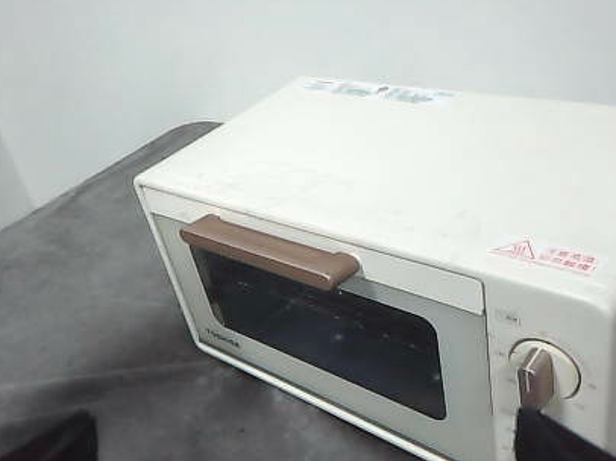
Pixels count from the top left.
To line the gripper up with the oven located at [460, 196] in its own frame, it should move 0.09 meters right and 0.03 meters down.
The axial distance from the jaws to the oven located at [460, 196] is 0.28 meters.
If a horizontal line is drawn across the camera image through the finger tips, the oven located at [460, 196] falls above it.
